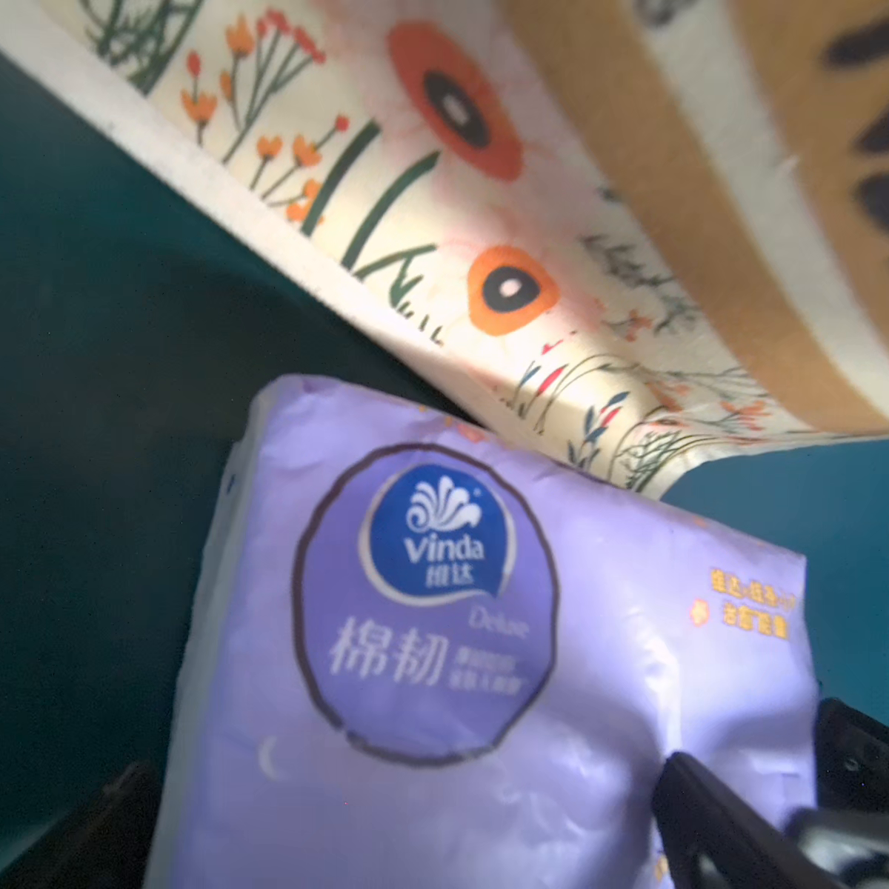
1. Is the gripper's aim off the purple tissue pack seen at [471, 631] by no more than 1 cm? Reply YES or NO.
NO
